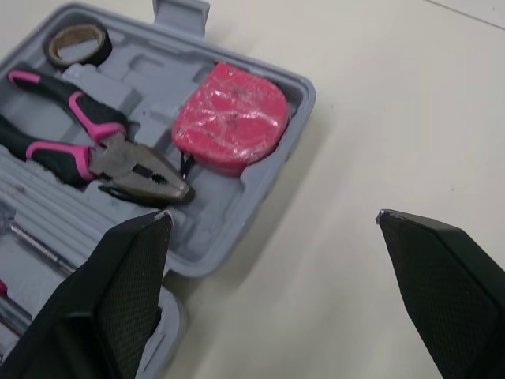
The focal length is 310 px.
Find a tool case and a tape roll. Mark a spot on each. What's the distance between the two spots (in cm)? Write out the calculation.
Tool case: at (158, 63), depth ~ 19.8 cm
Tape roll: at (77, 31), depth ~ 20.8 cm
Offset across the image ~ 6.6 cm
Depth offset = 20.8 - 19.8 = 1.0 cm
Distance = sqrt(offset across the image**2 + depth offset**2) = sqrt(6.6**2 + 1.0**2) = 6.7 cm
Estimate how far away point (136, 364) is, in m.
0.07
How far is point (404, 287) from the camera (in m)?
0.09
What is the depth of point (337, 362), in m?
0.13
